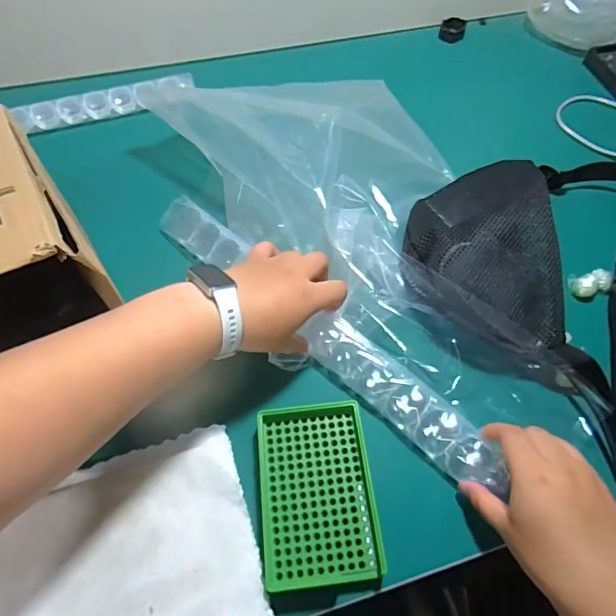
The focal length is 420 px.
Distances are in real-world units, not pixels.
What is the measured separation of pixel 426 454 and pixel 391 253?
202mm

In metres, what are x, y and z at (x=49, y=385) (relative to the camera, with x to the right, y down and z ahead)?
(-0.147, 0.045, 0.243)

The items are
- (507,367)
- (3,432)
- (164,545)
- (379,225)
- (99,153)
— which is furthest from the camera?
(99,153)

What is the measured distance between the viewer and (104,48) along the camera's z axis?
678 millimetres

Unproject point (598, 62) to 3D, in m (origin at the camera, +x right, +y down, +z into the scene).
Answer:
(0.413, -0.347, 0.616)

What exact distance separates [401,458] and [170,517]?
0.20 m

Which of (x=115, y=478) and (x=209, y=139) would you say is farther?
(x=209, y=139)

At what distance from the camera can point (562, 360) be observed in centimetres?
37.4

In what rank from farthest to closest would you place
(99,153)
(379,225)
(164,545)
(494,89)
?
(494,89), (99,153), (379,225), (164,545)

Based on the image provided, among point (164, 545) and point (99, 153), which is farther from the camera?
point (99, 153)

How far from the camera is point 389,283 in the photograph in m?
0.44

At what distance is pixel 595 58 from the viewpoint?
61.9 cm

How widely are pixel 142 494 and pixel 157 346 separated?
151mm

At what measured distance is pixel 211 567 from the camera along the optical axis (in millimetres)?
312

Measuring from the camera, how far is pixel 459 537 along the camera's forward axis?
0.34m

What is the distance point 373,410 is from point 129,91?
1.726ft

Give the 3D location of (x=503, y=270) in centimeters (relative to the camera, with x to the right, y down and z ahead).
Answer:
(18.3, -3.4, 39.5)

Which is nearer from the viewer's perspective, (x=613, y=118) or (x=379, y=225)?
(x=379, y=225)

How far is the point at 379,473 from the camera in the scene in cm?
38.4

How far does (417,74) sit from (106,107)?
1.527 feet

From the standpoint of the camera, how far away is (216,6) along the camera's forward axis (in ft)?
2.47

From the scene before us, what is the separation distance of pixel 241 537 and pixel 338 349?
0.18 meters

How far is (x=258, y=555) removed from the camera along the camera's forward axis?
0.31 metres
